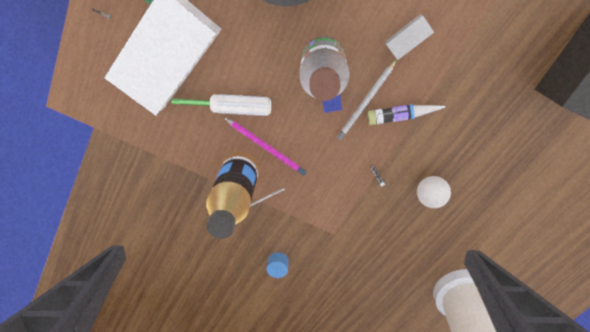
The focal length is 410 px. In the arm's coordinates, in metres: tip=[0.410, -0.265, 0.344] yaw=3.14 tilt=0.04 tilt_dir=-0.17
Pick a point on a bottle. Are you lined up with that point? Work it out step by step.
Bottle: pixel (324, 68)
Going straight down, the gripper lands at: (311, 26)
Gap right in the image ≈ 0.014 m
Gap up in the image ≈ -0.022 m
Image right, in the arm's axes = (cos(yaw), sin(yaw)) = (cos(3.14), sin(3.14)) = (-1.000, 0.002)
Image up, in the arm's axes = (-sin(yaw), cos(yaw)) = (-0.002, -1.000)
Move = gap right × image right + gap up × image up = 0.014 × (-1.000, 0.002) + (-0.022) × (-0.002, -1.000) = (-0.014, 0.022) m
Goal = tip + move = (0.410, -0.265) + (-0.014, 0.022) = (0.396, -0.243) m
Length of the move = √((-0.014)² + 0.022²) = 0.026 m
Lined up (within 0.02 m)? 0.026 ≥ 0.02, so no
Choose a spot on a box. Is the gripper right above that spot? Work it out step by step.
Box: pixel (162, 53)
Going straight down, the gripper lands at: (311, 26)
Gap right in the image ≈ -0.170 m
Gap up in the image ≈ -0.027 m
Image right, in the arm's axes = (cos(yaw), sin(yaw)) = (cos(3.14), sin(3.14)) = (-1.000, 0.002)
Image up, in the arm's axes = (-sin(yaw), cos(yaw)) = (-0.002, -1.000)
Move = gap right × image right + gap up × image up = -0.170 × (-1.000, 0.002) + (-0.027) × (-0.002, -1.000) = (0.170, 0.027) m
Goal = tip + move = (0.410, -0.265) + (0.170, 0.027) = (0.580, -0.238) m
Length of the move = √(0.170² + 0.027²) = 0.172 m
Lined up (within 0.02 m)? 0.172 ≥ 0.02, so no
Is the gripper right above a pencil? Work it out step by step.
Pencil: pixel (366, 100)
Going straight down, the gripper lands at: (311, 26)
Gap right in the image ≈ 0.071 m
Gap up in the image ≈ -0.088 m
Image right, in the arm's axes = (cos(yaw), sin(yaw)) = (cos(3.14), sin(3.14)) = (-1.000, 0.002)
Image up, in the arm's axes = (-sin(yaw), cos(yaw)) = (-0.002, -1.000)
Move = gap right × image right + gap up × image up = 0.071 × (-1.000, 0.002) + (-0.088) × (-0.002, -1.000) = (-0.071, 0.088) m
Goal = tip + move = (0.410, -0.265) + (-0.071, 0.088) = (0.339, -0.177) m
Length of the move = √((-0.071)² + 0.088²) = 0.113 m
Lined up (within 0.02 m)? 0.113 ≥ 0.02, so no
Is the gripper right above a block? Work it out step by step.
Block: pixel (333, 104)
Going straight down, the gripper lands at: (311, 26)
Gap right in the image ≈ 0.029 m
Gap up in the image ≈ -0.088 m
Image right, in the arm's axes = (cos(yaw), sin(yaw)) = (cos(3.14), sin(3.14)) = (-1.000, 0.002)
Image up, in the arm's axes = (-sin(yaw), cos(yaw)) = (-0.002, -1.000)
Move = gap right × image right + gap up × image up = 0.029 × (-1.000, 0.002) + (-0.088) × (-0.002, -1.000) = (-0.029, 0.088) m
Goal = tip + move = (0.410, -0.265) + (-0.029, 0.088) = (0.381, -0.177) m
Length of the move = √((-0.029)² + 0.088²) = 0.093 m
Lined up (within 0.02 m)? 0.093 ≥ 0.02, so no
